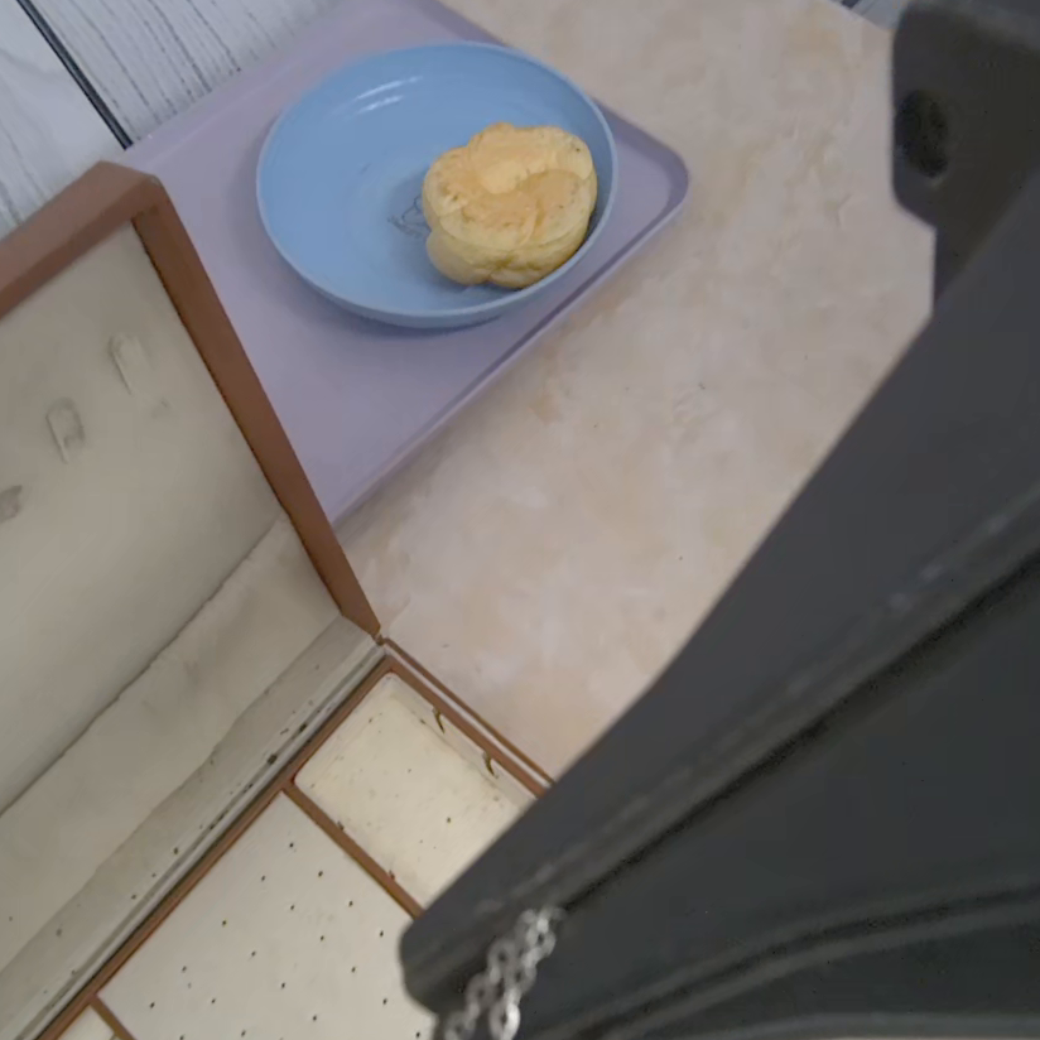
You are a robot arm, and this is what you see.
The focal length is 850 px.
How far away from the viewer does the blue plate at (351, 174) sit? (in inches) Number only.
19.8
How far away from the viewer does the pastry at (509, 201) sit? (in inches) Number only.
17.1
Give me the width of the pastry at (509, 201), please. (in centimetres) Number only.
8.9
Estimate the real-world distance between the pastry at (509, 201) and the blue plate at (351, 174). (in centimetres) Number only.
11.9
